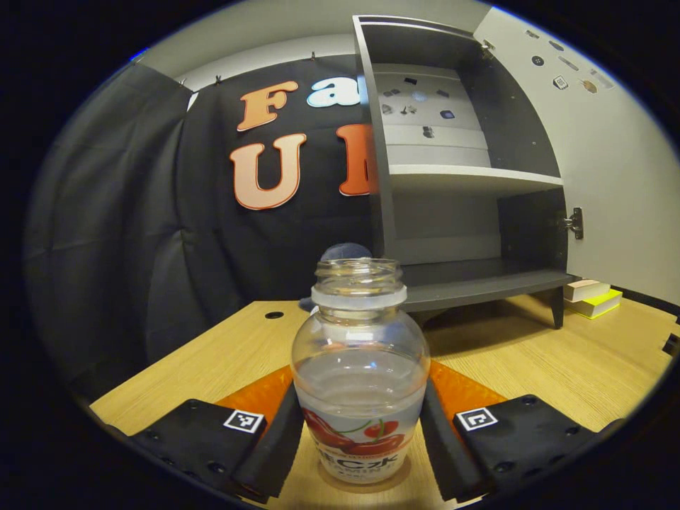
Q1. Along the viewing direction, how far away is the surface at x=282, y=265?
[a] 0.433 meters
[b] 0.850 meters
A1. [b]

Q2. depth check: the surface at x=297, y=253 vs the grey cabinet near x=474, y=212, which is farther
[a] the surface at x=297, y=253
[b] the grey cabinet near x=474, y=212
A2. [a]

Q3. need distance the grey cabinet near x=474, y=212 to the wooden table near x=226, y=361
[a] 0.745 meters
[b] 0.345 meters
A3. [a]

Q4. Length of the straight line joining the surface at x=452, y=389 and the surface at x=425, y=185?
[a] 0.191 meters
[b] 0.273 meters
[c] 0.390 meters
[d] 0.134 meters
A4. [c]

